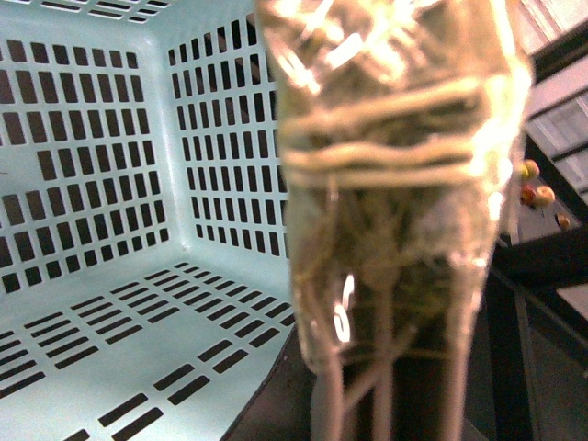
How far back from the lens is pixel (264, 118)? Roughly is fine. Spell it out.
Answer: Twenty-eight centimetres.
What's the range from the camera to pixel (5, 283)? Roughly is fine. Spell it out.
Answer: Twenty-five centimetres.
What's the camera's distance to pixel (233, 151)? Roughly is fine. Spell it out.
Answer: Thirty centimetres.
Please tell me the depth of pixel (243, 37) as seen from the camera. Roughly is fine. Spell it out.
Answer: Twenty-seven centimetres.
Camera-to-pixel (262, 303) range? Roughly is fine. Spell it out.
Answer: Twenty-seven centimetres.
